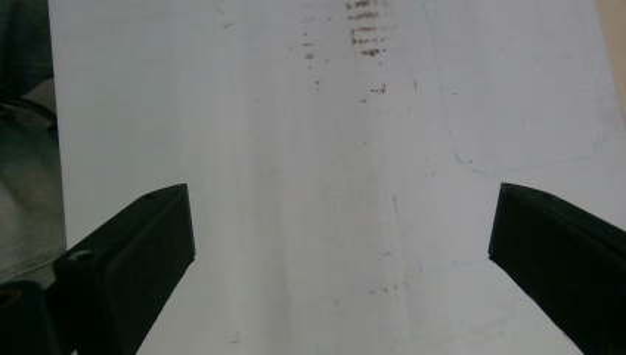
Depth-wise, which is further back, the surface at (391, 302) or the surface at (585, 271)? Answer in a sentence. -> Between the surface at (391, 302) and the surface at (585, 271), the greater distance from the camera belongs to the surface at (391, 302).
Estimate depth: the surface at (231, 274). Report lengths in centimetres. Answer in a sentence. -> From where the picture was taken, the surface at (231, 274) is about 23.2cm away.
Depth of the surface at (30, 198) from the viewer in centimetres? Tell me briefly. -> From the lens, the surface at (30, 198) is about 29.7cm away.
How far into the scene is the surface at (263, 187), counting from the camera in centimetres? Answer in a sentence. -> In this image, the depth of the surface at (263, 187) is roughly 24.4cm.
